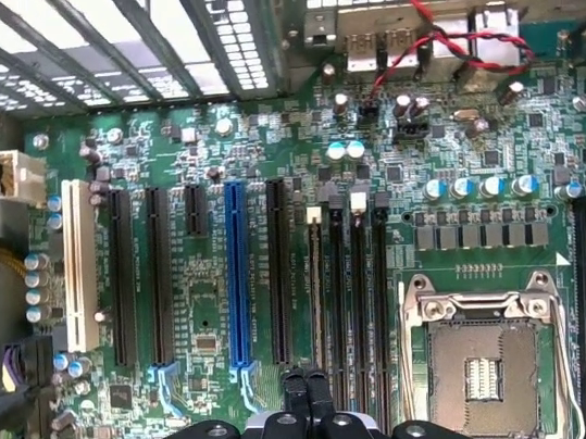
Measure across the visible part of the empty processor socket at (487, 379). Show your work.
Real span: about 4.8 cm
Endpoints: (431, 380), (536, 379)
Span in pixels = sqrt((536 - 431)^2 + (380 - 379)^2) = 105 px
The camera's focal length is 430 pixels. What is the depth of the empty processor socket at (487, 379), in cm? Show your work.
Depth = focal length * real span / span in pixels = 430 * 4.8 / 105 = 19.7 cm
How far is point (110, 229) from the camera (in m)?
0.22
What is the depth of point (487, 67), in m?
0.18
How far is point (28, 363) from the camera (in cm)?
21.0
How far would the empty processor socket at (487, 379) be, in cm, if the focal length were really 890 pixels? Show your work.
Depth = focal length * real span / span in pixels = 890 * 4.8 / 105 = 40.7 cm
